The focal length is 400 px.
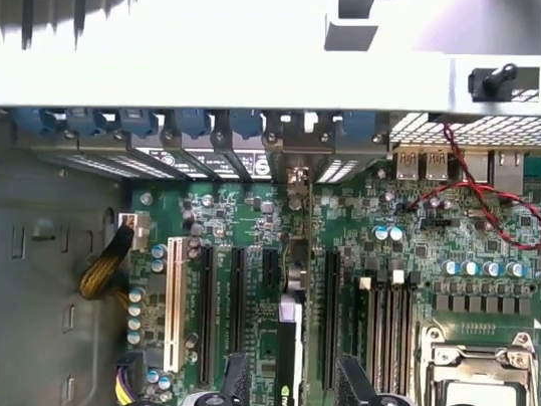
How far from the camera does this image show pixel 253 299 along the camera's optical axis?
10.31 inches

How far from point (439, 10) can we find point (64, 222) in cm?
28.0

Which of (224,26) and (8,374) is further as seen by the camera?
(224,26)

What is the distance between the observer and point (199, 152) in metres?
0.168

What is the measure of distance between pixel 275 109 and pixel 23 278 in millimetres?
135

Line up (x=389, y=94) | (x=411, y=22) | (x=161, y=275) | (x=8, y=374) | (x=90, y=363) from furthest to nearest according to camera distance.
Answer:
(x=411, y=22) > (x=161, y=275) > (x=90, y=363) > (x=8, y=374) > (x=389, y=94)

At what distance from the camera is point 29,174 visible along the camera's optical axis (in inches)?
6.72

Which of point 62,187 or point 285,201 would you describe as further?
point 285,201

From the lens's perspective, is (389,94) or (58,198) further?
(58,198)

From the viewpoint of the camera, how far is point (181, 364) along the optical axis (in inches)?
9.92

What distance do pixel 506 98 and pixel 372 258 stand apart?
158mm

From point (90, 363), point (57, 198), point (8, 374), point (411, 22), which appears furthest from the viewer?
point (411, 22)

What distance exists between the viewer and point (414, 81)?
113mm

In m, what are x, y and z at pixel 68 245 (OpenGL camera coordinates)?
(-0.106, -0.023, -0.204)

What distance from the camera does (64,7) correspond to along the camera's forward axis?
0.294 metres

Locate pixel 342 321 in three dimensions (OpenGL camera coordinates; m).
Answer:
(0.048, -0.078, -0.258)

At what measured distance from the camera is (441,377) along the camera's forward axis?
0.248m

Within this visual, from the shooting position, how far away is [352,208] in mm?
263

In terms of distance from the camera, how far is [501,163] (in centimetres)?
23.1

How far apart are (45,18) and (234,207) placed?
0.203m

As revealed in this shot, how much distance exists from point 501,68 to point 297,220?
170mm

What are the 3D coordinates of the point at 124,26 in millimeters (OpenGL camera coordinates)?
(-107, 130, -292)

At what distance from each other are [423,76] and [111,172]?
17.5 cm
